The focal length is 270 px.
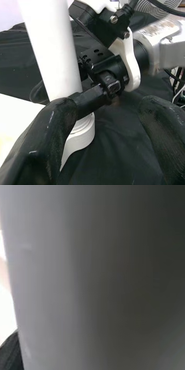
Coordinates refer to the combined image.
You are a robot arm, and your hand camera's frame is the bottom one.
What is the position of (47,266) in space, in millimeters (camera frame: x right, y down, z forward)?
(-9, -2, 51)

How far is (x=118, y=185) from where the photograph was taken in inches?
1.69

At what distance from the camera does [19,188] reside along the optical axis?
4.7 centimetres

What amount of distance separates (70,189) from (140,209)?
12mm

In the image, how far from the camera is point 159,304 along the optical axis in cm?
5.1

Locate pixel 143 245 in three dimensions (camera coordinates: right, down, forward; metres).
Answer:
(0.008, -0.005, 0.046)

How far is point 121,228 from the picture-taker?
45mm

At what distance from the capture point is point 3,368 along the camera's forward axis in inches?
2.40

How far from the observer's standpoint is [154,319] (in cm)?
5.2

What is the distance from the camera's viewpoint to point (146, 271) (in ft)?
0.157

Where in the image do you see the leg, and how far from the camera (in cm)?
(114,277), 4.9 cm

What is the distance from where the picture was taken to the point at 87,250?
47mm
